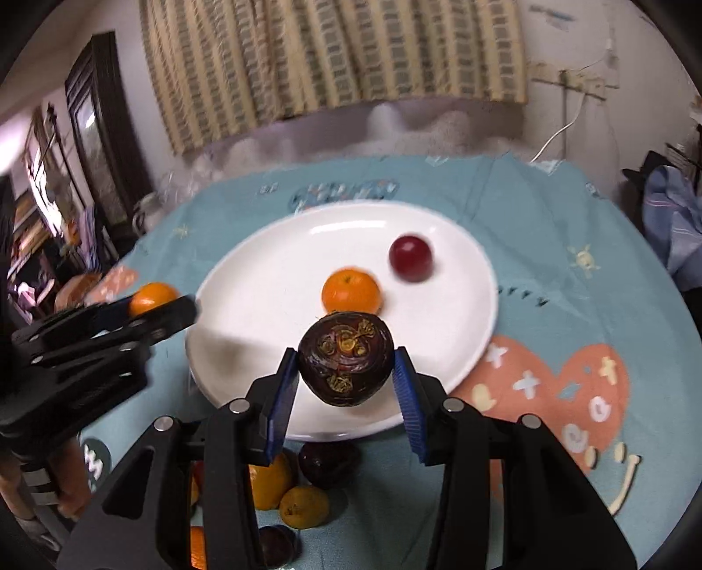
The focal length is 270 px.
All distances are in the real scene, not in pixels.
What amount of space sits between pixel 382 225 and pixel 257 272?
0.464 ft

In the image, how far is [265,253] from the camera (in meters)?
0.28

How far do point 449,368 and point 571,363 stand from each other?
9.8cm

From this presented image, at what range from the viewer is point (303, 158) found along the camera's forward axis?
3.246 ft

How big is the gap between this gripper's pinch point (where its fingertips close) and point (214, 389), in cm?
9.8

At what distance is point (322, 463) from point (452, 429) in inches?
3.45

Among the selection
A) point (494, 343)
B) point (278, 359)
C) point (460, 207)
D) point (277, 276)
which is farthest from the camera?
point (460, 207)

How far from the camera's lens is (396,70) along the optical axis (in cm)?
60.8

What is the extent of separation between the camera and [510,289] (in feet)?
0.65

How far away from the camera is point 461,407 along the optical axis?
7.1 centimetres

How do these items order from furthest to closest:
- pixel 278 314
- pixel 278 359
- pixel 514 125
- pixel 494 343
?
1. pixel 514 125
2. pixel 278 314
3. pixel 278 359
4. pixel 494 343

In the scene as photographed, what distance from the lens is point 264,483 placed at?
10.9 cm

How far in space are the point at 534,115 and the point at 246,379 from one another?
1.07m

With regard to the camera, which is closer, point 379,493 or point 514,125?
point 379,493

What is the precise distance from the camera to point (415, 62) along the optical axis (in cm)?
57.6

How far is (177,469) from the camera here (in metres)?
0.05

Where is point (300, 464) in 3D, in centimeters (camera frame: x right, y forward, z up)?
(-2.6, 12.4, -9.8)

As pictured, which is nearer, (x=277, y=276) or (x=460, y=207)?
(x=277, y=276)

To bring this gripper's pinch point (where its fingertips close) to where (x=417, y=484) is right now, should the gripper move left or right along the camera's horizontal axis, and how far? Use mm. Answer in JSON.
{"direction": "right", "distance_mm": 37}

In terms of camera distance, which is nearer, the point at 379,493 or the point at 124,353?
the point at 124,353

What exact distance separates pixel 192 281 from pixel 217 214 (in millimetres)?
197

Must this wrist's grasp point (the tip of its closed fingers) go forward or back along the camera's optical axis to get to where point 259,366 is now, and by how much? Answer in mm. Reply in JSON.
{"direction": "forward", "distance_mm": 63}

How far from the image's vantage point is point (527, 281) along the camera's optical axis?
0.649ft

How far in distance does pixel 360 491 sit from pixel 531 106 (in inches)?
42.33

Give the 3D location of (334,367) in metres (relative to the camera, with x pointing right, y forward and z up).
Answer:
(-0.005, 0.104, -0.032)

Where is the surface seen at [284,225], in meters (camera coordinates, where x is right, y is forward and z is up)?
(-0.071, 0.296, 0.070)

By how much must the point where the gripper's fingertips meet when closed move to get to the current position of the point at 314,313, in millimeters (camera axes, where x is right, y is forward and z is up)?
(-29, 96, 14)
